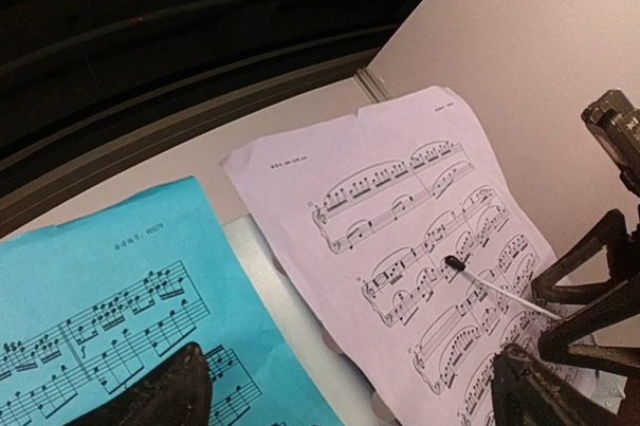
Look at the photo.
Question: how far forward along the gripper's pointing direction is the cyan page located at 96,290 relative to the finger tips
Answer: 13 millimeters.

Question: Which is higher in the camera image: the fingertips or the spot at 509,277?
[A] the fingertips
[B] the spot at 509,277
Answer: B

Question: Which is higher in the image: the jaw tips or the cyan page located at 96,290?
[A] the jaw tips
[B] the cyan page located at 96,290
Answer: B

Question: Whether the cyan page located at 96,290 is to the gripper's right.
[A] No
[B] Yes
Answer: A

